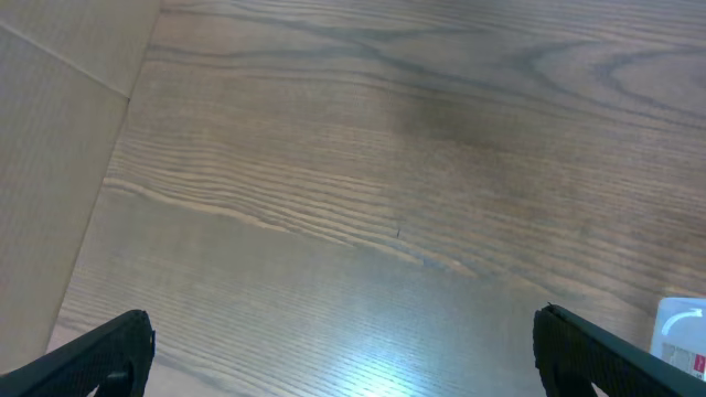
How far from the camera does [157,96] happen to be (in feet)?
1.685

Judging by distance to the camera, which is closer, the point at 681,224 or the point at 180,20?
the point at 681,224

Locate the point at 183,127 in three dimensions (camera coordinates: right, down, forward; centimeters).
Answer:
(-23.9, -10.0, 49.4)

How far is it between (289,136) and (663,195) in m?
0.420

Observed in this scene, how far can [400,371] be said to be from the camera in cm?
38.2

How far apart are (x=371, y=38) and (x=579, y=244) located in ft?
1.135

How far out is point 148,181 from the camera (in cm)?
49.0

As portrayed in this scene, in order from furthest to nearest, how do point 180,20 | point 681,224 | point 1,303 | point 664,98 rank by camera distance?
point 180,20 > point 1,303 > point 664,98 > point 681,224

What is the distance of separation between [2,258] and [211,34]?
37.9 centimetres

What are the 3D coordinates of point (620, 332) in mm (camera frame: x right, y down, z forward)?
(261, 132, 349)

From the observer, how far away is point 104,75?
47.8 cm

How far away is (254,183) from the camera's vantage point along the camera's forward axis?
45.7cm

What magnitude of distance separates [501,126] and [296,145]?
0.247 m

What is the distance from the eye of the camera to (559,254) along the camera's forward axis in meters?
0.373

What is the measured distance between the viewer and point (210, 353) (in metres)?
0.427

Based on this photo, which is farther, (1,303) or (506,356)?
(1,303)

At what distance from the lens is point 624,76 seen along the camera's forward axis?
0.393m

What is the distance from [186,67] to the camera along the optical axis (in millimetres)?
512

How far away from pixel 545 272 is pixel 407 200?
164mm

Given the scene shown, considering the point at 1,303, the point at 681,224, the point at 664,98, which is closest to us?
the point at 681,224

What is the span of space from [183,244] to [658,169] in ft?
1.814

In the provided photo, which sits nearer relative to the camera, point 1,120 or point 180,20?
point 1,120

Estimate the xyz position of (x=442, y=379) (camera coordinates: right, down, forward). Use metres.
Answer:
(0.091, 0.189, 0.373)
